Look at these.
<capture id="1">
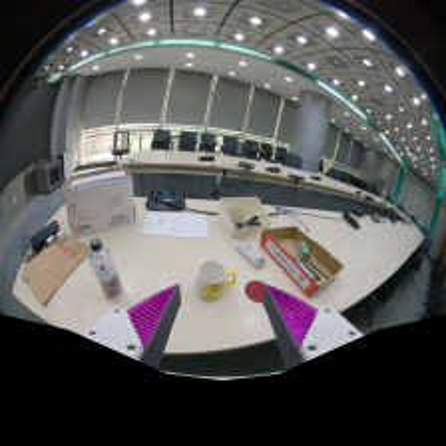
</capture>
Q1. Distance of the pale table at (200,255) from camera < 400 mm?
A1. No.

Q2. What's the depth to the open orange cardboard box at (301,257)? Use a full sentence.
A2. In this image, the depth of the open orange cardboard box at (301,257) is roughly 690 mm.

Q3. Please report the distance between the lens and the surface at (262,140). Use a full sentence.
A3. Seen from the camera, the surface at (262,140) lies at a depth of 5694 mm.

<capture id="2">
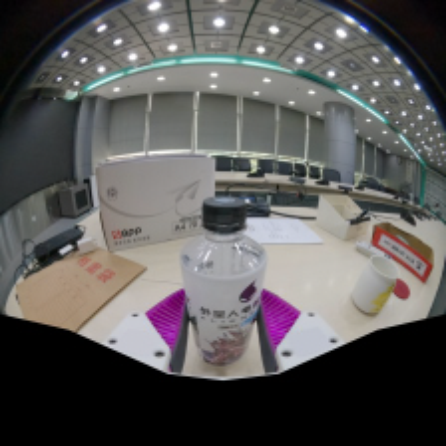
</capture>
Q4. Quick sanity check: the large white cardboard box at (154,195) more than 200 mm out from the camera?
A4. Yes.

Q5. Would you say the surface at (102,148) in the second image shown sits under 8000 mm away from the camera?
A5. Yes.

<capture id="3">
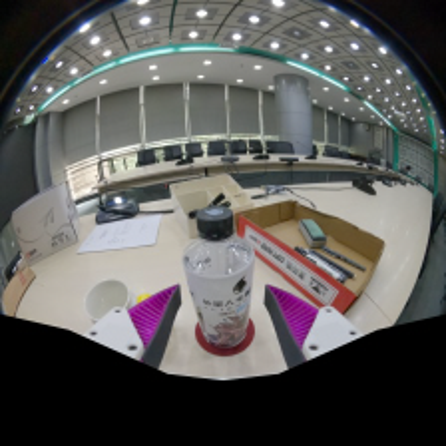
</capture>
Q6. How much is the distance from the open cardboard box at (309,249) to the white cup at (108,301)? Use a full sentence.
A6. The 3D distance between the open cardboard box at (309,249) and the white cup at (108,301) comes to 436 mm.

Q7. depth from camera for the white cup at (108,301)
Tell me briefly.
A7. The white cup at (108,301) sits 206 mm from the camera.

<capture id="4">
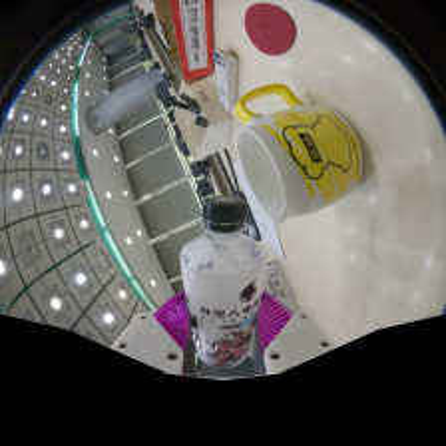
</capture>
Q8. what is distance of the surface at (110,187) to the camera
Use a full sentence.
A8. In this image, the depth of the surface at (110,187) is roughly 3678 mm.

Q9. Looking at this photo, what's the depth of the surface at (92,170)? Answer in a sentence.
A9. The distance from the camera to the surface at (92,170) comes out to 2966 mm.

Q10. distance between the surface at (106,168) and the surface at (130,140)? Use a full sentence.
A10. The surface at (106,168) and the surface at (130,140) are 1912 mm apart.

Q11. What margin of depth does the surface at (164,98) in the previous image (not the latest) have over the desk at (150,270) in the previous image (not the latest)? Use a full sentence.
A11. The camera's distance to the surface at (164,98) in the previous image (not the latest) is greater than its distance to the desk at (150,270) in the previous image (not the latest) by 3492 mm.

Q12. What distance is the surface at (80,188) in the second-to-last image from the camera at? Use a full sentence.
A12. The camera sees the surface at (80,188) in the second-to-last image at a depth of 3772 mm.

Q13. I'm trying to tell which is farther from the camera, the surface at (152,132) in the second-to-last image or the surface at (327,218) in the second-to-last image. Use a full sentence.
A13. Between the surface at (152,132) in the second-to-last image and the surface at (327,218) in the second-to-last image, the one lying at greater depth is the surface at (152,132) in the second-to-last image.

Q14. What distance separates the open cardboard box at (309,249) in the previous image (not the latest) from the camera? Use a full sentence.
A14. The open cardboard box at (309,249) in the previous image (not the latest) is at a depth of 388 mm.

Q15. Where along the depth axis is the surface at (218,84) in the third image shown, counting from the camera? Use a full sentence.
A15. Looking through the camera, the surface at (218,84) in the third image shown is about 4237 mm away.

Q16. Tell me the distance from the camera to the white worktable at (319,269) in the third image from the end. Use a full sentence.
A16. The depth of the white worktable at (319,269) in the third image from the end is 345 mm.

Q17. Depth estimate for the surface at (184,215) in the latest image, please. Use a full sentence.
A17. The surface at (184,215) in the latest image lies at roughly 5205 mm from the camera.

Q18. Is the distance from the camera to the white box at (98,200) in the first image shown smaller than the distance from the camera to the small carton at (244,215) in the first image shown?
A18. Yes.

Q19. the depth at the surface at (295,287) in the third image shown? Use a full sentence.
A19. The distance between the lens and the surface at (295,287) in the third image shown is 290 mm.

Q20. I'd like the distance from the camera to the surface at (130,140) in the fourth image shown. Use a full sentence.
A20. The photo places the surface at (130,140) in the fourth image shown at a depth of 4952 mm.

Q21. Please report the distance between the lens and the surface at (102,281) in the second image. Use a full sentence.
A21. The surface at (102,281) in the second image lies at roughly 267 mm from the camera.

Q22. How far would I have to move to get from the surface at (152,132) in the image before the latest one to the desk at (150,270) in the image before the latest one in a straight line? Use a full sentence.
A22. Going straight from the surface at (152,132) in the image before the latest one to the desk at (150,270) in the image before the latest one covers 5048 mm.

